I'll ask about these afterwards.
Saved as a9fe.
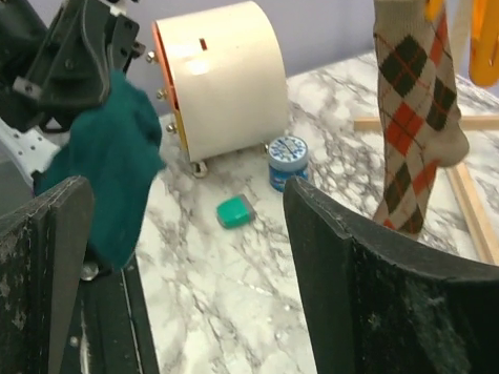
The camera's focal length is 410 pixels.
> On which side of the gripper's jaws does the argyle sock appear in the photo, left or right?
right
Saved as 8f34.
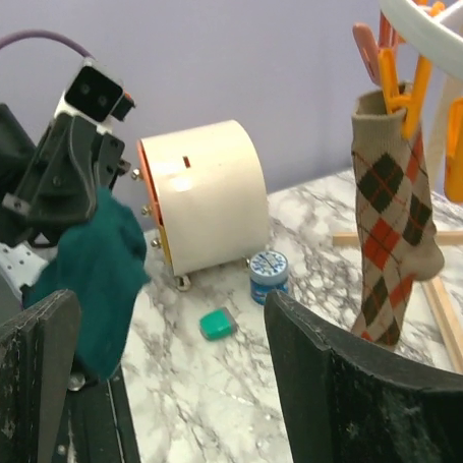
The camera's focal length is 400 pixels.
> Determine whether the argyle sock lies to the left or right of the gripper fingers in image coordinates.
right
